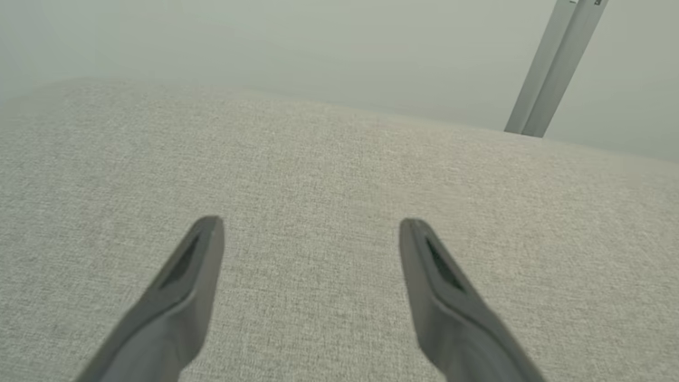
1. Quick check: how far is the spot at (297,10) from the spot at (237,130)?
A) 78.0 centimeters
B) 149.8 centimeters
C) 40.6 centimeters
C
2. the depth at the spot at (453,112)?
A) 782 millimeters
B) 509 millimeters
A
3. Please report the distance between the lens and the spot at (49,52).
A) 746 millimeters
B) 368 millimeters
A
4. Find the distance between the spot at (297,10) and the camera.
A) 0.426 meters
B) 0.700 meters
B
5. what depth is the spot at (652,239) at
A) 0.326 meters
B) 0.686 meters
A
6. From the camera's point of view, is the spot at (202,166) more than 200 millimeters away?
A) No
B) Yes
B
